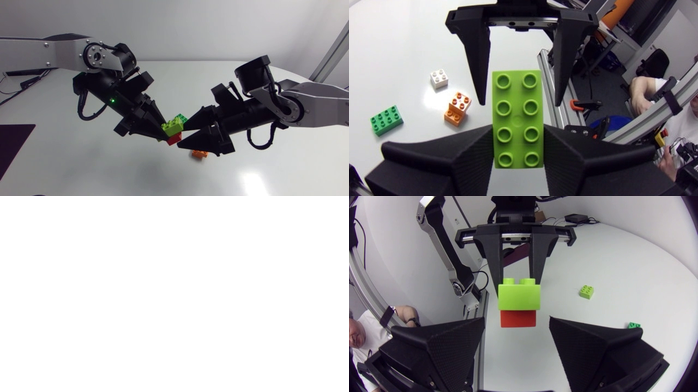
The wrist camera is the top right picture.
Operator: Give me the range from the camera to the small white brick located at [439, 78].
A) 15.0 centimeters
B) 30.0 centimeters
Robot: B
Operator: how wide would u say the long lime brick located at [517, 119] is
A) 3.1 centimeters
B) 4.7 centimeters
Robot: A
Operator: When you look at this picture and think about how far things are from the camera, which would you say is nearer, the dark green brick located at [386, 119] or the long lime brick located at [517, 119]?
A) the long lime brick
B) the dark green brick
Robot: A
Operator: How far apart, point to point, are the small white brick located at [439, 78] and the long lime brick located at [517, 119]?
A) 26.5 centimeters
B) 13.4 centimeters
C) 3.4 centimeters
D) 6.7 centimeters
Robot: A
